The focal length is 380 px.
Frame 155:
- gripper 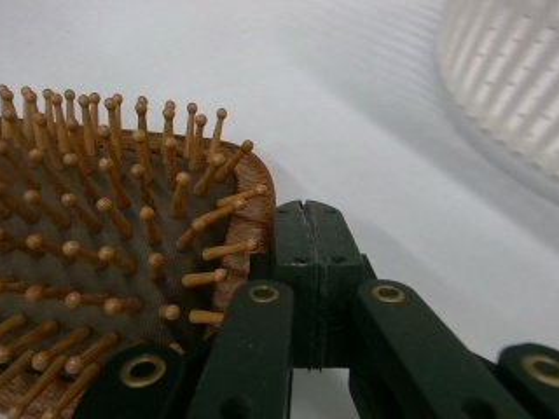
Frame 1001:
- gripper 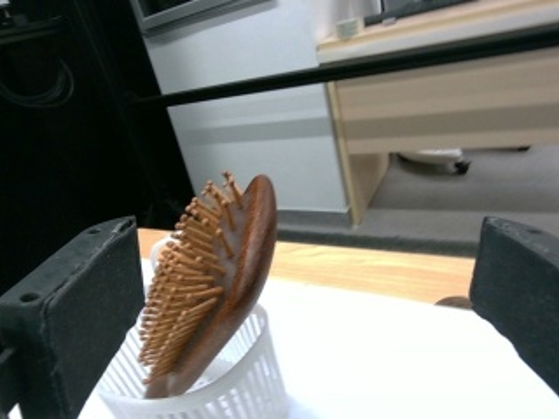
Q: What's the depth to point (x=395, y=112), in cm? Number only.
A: 130.2
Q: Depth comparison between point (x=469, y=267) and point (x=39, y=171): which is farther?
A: point (x=39, y=171)
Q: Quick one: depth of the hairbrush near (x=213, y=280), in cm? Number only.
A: 15.8
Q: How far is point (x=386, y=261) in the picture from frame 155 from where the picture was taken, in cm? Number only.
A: 11.4
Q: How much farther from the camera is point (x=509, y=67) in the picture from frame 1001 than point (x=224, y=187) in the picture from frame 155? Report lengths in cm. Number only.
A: 98.3
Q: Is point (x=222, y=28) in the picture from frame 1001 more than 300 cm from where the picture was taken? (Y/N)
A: N
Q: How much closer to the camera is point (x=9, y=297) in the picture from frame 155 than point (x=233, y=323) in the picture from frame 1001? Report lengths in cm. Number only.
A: 6.8
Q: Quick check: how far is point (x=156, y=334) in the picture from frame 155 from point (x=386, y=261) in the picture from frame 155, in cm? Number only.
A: 6.8
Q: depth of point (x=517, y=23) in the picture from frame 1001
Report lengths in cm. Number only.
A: 97.7
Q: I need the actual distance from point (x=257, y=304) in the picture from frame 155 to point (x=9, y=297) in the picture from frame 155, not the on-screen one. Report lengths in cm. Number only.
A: 6.1
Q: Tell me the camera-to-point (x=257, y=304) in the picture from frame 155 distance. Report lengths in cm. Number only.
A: 6.0
